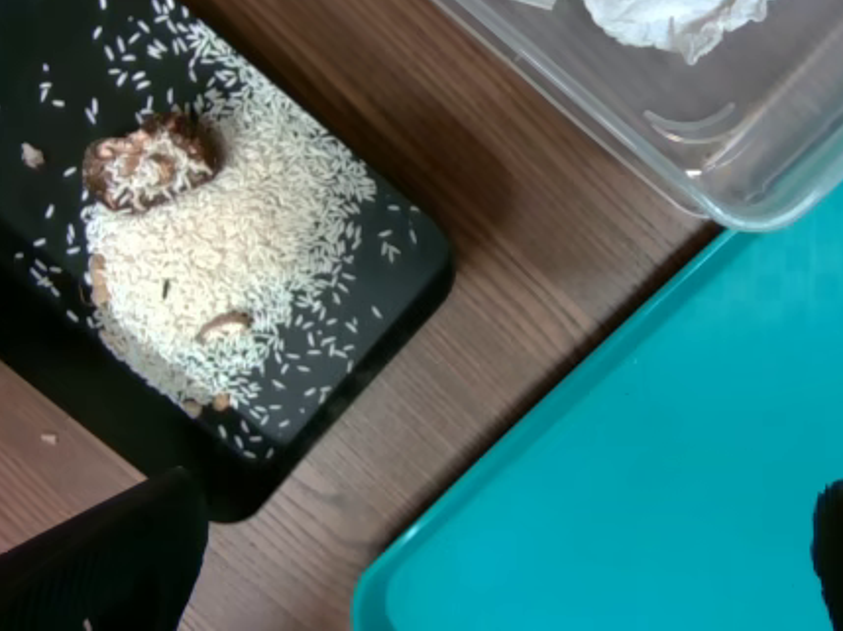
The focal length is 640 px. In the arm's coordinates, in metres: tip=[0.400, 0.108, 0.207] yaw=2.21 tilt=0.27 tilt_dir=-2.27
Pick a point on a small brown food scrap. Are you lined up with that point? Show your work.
Small brown food scrap: pixel (150, 166)
Going straight down, the gripper lands at: (538, 262)
Gap right in the image ≈ -0.174 m
Gap up in the image ≈ 0.044 m
Image right, in the arm's axes = (cos(yaw), sin(yaw)) = (cos(2.21), sin(2.21)) = (-0.597, 0.803)
Image up, in the arm's axes = (-sin(yaw), cos(yaw)) = (-0.803, -0.597)
Move = gap right × image right + gap up × image up = -0.174 × (-0.597, 0.803) + 0.044 × (-0.803, -0.597) = (0.069, -0.166) m
Goal = tip + move = (0.400, 0.108) + (0.069, -0.166) = (0.469, -0.058) m
Length of the move = √(0.069² + (-0.166)²) = 0.180 m
Lined up (within 0.02 m)? 0.180 ≥ 0.02, so no
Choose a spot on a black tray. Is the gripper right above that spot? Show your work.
Black tray: pixel (24, 30)
Going straight down, the gripper lands at: (538, 262)
Gap right in the image ≈ -0.248 m
Gap up in the image ≈ 0.107 m
Image right, in the arm's axes = (cos(yaw), sin(yaw)) = (cos(2.21), sin(2.21)) = (-0.597, 0.803)
Image up, in the arm's axes = (-sin(yaw), cos(yaw)) = (-0.803, -0.597)
Move = gap right × image right + gap up × image up = -0.248 × (-0.597, 0.803) + 0.107 × (-0.803, -0.597) = (0.062, -0.263) m
Goal = tip + move = (0.400, 0.108) + (0.062, -0.263) = (0.462, -0.155) m
Length of the move = √(0.062² + (-0.263)²) = 0.270 m
Lined up (within 0.02 m)? 0.270 ≥ 0.02, so no
